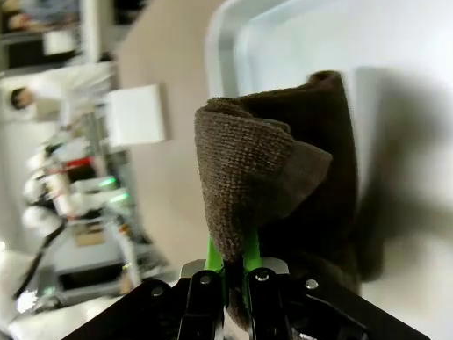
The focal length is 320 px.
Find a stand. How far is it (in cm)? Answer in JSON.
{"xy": [135, 115], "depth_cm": 59.1}
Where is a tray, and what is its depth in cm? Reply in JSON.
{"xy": [432, 17], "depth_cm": 13.4}
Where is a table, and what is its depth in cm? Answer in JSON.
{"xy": [169, 52], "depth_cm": 50.7}
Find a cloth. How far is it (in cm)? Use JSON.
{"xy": [274, 167], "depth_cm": 12.0}
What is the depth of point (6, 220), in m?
4.129
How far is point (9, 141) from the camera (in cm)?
444.9
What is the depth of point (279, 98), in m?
0.149
